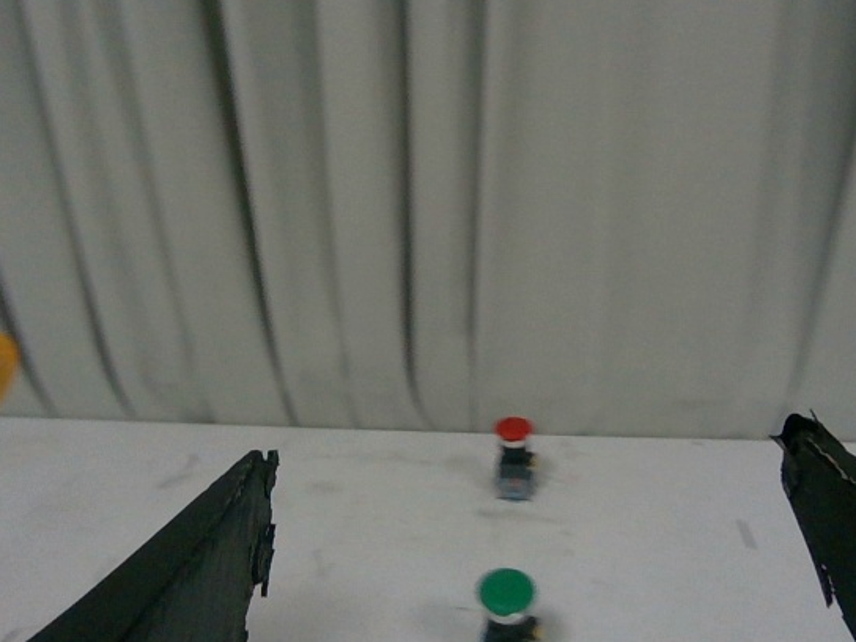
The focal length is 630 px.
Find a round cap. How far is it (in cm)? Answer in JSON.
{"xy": [504, 589], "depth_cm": 39.8}
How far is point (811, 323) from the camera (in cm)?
61.3
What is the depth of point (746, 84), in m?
0.54
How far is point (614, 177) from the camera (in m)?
0.58
